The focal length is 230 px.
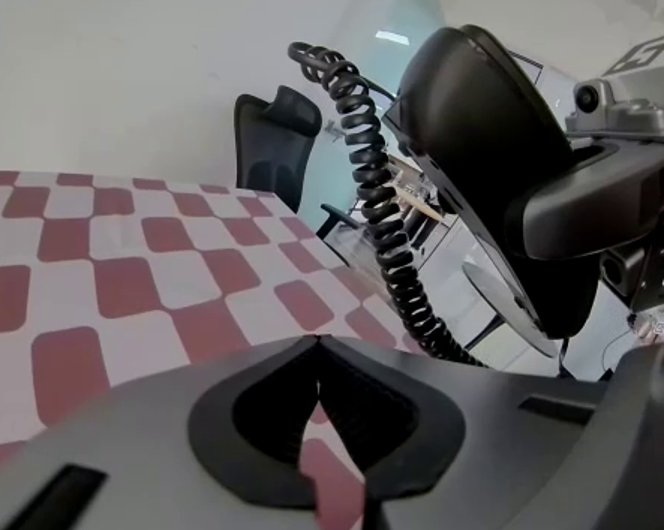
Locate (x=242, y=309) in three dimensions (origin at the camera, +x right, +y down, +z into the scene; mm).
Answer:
(-107, 56, 263)

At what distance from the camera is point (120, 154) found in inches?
22.83

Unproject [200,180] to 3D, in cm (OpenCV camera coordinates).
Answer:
(-62.5, -38.6, 91.4)

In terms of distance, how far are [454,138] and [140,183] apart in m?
0.477

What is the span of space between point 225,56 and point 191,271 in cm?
91.7

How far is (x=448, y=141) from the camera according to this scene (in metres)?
0.088

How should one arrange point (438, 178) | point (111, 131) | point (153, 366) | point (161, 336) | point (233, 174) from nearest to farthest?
1. point (438, 178)
2. point (153, 366)
3. point (161, 336)
4. point (111, 131)
5. point (233, 174)

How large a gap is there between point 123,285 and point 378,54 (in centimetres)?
170.2

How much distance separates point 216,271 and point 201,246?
5.4cm

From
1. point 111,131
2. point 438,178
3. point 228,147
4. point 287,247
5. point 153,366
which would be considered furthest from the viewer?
point 228,147

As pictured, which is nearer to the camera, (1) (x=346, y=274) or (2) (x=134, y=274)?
(2) (x=134, y=274)

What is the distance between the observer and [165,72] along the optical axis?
496 millimetres

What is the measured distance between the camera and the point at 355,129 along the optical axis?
0.312ft

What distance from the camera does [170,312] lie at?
206 millimetres

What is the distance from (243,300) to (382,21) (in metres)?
1.662

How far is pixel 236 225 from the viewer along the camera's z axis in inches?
15.11

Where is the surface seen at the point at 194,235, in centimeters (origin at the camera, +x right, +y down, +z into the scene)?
(-20.9, -3.9, 30.7)

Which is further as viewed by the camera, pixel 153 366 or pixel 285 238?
pixel 285 238

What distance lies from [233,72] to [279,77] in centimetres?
24.4

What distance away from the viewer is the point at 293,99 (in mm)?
813

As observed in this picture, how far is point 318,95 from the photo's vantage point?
1.030m

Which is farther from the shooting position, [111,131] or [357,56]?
[357,56]

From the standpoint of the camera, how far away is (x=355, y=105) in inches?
3.56
